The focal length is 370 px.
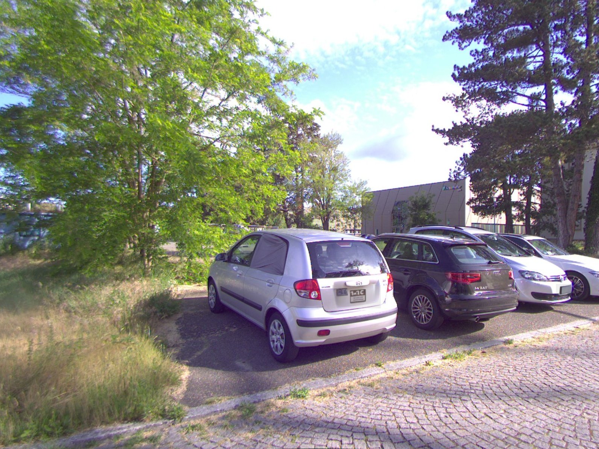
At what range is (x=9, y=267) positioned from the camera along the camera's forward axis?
9108 millimetres

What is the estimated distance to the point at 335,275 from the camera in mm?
4245

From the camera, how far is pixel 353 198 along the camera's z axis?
1794 inches

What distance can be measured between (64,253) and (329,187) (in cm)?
4242

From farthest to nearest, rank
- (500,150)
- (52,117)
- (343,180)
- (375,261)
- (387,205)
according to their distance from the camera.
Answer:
(387,205) → (343,180) → (500,150) → (52,117) → (375,261)

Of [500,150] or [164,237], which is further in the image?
[500,150]

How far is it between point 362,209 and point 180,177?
42450 mm

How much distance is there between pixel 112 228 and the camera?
6924mm

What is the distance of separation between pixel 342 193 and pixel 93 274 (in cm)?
4432

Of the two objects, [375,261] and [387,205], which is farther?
[387,205]

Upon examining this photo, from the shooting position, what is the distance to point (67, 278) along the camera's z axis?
7661mm

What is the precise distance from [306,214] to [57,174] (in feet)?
130

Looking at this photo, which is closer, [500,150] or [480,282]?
[480,282]

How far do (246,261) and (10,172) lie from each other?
3.99m

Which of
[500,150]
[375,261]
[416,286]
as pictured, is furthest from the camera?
[500,150]

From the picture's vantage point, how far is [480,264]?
560cm

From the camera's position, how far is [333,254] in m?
5.81

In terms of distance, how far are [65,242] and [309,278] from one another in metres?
4.33

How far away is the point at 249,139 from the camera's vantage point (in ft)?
28.8

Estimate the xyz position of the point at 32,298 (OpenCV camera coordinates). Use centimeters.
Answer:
(-464, 125, 673)

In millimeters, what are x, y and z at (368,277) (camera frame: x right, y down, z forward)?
(850, 625, 4475)

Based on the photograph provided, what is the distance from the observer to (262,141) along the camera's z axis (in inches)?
379

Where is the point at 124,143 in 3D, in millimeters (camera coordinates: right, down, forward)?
(-3159, -1416, 6907)
